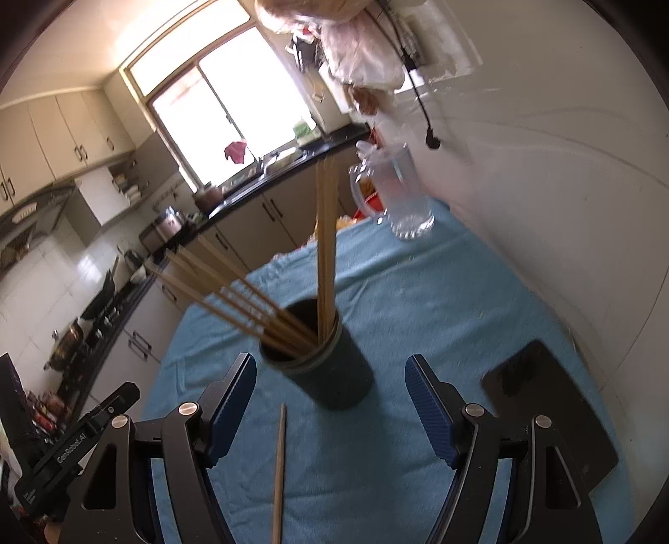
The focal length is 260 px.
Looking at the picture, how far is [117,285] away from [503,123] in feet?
6.960

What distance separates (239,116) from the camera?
1.573 meters

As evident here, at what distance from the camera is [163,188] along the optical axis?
1734mm

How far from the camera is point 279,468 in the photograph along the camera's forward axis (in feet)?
0.719

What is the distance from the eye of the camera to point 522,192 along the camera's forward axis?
0.311m

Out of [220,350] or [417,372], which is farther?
[220,350]

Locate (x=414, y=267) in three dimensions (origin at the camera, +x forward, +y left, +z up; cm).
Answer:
(36.4, -12.6, 3.3)

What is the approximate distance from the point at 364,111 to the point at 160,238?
1.451m

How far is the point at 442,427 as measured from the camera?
0.070m

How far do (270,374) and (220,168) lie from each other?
201.6 centimetres

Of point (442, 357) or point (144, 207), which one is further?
point (144, 207)

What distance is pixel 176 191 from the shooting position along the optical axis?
1.769 metres

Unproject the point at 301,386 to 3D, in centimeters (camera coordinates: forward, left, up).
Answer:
(22.6, 2.7, -9.0)

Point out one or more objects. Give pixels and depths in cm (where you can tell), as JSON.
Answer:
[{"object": "dark grey cylindrical holder", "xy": [324, 368], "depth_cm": 20.5}, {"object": "clear glass mug", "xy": [404, 200]}]

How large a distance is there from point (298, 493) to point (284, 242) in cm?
147.7

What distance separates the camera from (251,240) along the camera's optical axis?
5.046ft

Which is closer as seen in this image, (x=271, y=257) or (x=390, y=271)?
(x=390, y=271)

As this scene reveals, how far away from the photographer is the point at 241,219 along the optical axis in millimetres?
1451
